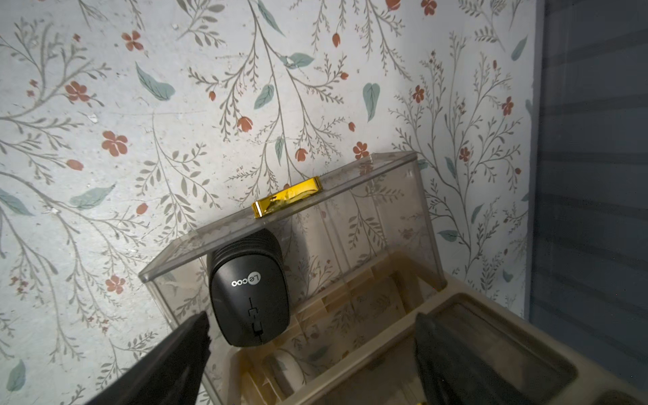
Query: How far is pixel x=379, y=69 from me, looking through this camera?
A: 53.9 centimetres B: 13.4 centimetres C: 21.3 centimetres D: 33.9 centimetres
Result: C
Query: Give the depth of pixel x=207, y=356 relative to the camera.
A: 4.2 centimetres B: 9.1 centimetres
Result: B
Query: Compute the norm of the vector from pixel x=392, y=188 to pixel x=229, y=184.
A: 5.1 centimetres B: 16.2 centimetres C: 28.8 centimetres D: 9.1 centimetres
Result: B
